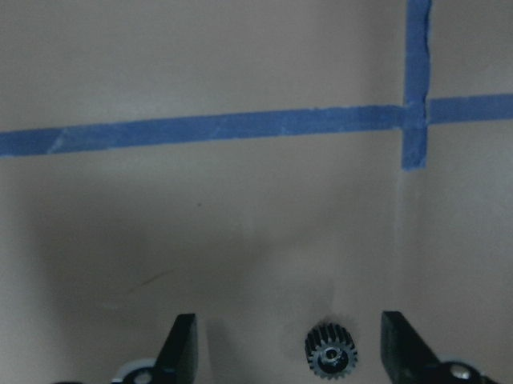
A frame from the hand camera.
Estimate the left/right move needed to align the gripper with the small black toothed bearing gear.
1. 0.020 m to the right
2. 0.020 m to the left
1.
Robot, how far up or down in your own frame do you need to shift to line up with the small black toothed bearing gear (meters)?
0.016 m down
